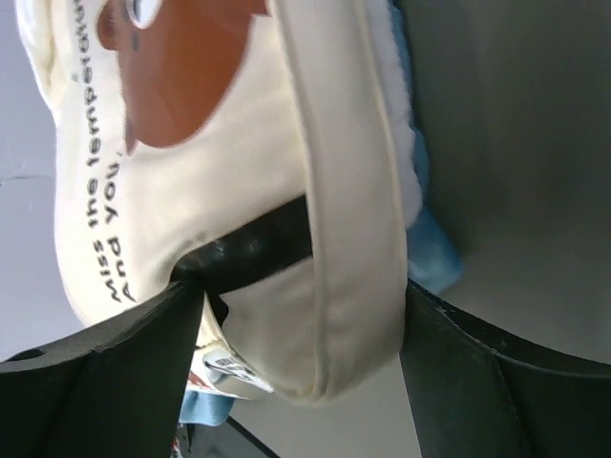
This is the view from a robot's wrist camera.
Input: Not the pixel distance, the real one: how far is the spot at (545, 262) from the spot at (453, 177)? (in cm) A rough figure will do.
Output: Approximately 5 centimetres.
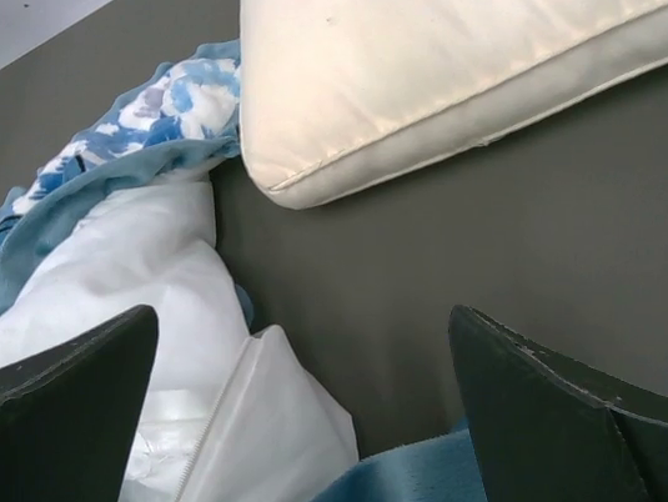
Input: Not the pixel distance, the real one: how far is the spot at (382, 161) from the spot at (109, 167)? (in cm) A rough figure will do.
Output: Approximately 17 centimetres.
